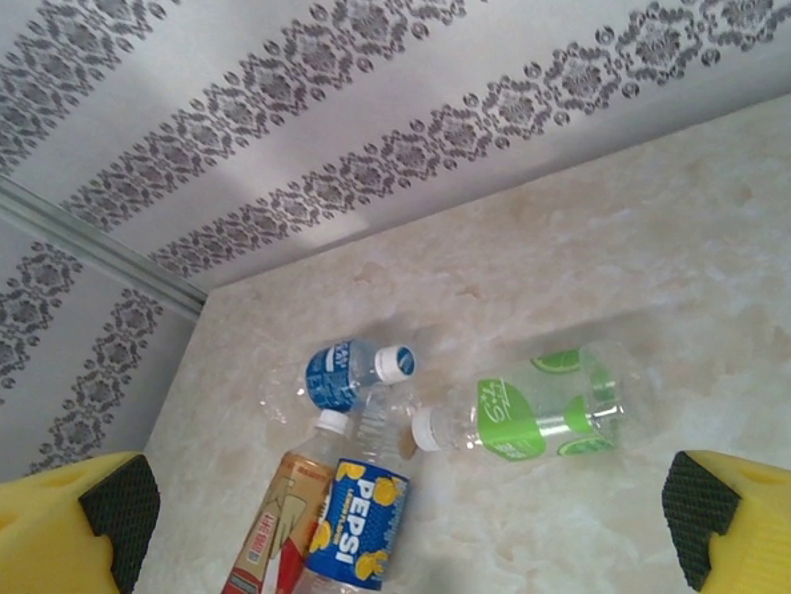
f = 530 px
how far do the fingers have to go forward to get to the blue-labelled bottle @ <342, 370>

Something like 11.8 in.

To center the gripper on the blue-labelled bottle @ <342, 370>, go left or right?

Confirmed: left.

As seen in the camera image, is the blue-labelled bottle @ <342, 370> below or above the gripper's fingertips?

In the camera image, the blue-labelled bottle @ <342, 370> is above the gripper's fingertips.

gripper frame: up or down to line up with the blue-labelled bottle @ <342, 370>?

It's down.

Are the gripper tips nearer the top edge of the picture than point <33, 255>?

No.

